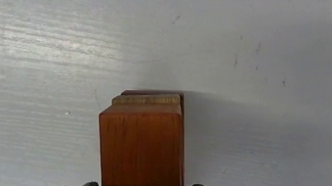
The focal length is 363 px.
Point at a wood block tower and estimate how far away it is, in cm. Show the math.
Position in the image: (142, 178)
Endpoints: (102, 177), (183, 177)
Size in pixels = 183 - 102 = 81 px
Actual size: about 3.0 cm
Distance = focal length * actual size / size in pixels = 363 * 3.0 / 81 = 13.4 cm
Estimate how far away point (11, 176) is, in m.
0.215
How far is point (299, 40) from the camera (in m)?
0.190
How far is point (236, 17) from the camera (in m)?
0.189
